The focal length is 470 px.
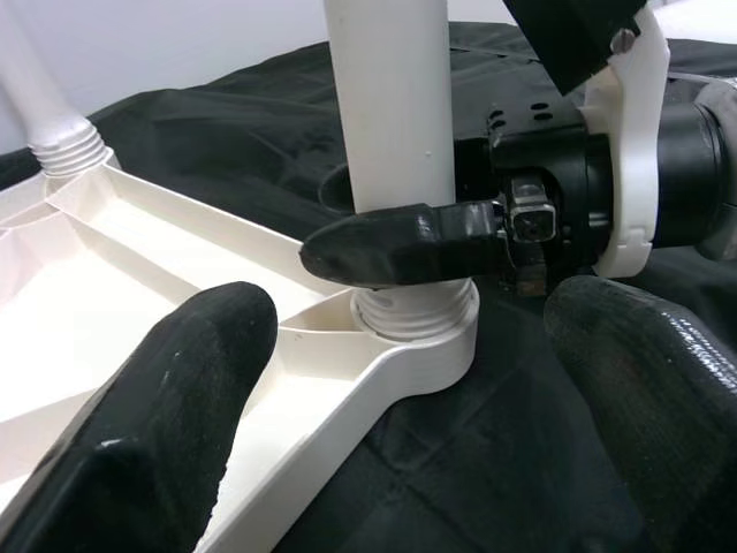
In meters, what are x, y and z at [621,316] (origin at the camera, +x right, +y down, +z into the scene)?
(0.040, 0.006, 0.076)

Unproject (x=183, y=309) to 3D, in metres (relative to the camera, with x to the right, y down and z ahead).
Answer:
(-0.033, 0.006, 0.081)

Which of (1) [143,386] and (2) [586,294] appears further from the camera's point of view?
(2) [586,294]

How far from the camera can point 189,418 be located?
64 millimetres

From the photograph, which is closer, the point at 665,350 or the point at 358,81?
the point at 665,350

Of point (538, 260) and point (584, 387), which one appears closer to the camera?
point (584, 387)

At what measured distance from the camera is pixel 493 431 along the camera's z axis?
15.7 cm

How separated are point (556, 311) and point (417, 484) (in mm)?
80

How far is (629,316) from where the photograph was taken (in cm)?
7.4

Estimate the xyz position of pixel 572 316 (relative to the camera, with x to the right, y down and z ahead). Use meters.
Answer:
(0.039, 0.008, 0.090)

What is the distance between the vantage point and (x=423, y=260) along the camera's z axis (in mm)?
122

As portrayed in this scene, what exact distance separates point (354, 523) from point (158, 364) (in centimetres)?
10.0

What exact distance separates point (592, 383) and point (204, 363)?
0.066 m

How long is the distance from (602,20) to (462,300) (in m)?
0.083

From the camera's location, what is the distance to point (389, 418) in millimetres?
167

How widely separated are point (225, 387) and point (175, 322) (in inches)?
0.52

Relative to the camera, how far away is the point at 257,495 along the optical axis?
11.3 cm

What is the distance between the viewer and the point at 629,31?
0.105 metres

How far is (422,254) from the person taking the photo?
12.1 cm

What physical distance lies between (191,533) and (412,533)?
86 millimetres

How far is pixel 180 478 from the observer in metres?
0.062

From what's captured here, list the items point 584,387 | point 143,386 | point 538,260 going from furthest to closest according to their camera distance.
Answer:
point 538,260 > point 584,387 > point 143,386

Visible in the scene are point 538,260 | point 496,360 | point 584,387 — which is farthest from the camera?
point 496,360
